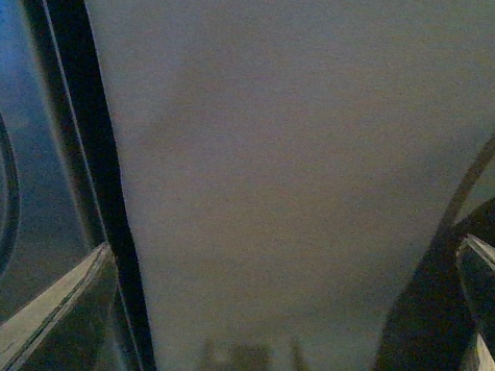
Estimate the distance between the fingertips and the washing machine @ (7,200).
The fingertips are 34 centimeters from the washing machine @ (7,200).
